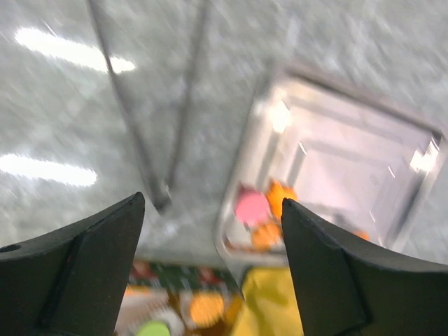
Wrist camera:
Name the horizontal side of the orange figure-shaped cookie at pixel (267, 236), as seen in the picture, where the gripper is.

left

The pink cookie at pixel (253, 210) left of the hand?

no

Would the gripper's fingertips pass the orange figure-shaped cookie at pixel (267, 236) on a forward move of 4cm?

no

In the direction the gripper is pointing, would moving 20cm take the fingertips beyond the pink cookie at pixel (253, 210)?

yes

